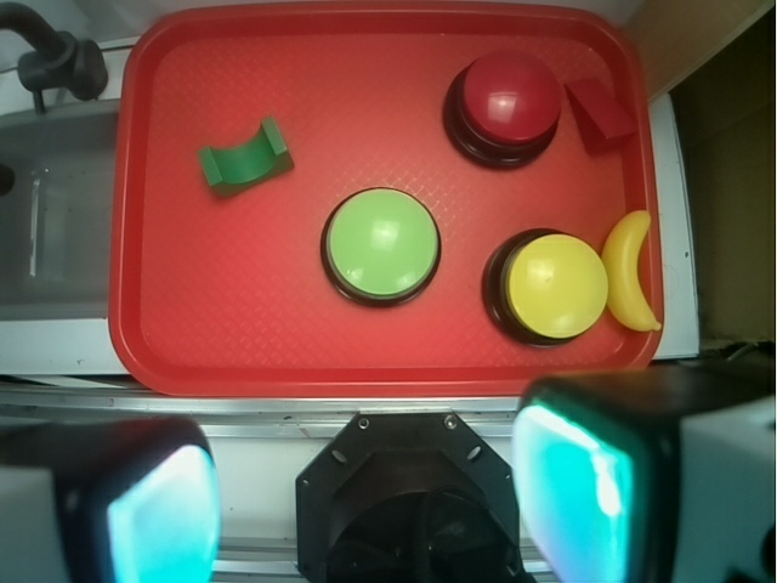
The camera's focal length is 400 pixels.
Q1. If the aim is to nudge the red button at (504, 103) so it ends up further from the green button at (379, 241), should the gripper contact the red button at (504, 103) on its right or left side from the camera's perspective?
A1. left

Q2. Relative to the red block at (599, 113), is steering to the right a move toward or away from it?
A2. toward

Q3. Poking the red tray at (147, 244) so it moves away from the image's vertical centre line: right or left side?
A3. right

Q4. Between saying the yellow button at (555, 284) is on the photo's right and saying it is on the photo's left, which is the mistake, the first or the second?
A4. the second

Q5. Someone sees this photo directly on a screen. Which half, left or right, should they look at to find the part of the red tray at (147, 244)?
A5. left

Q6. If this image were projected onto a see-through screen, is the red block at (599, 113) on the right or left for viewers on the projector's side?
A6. right

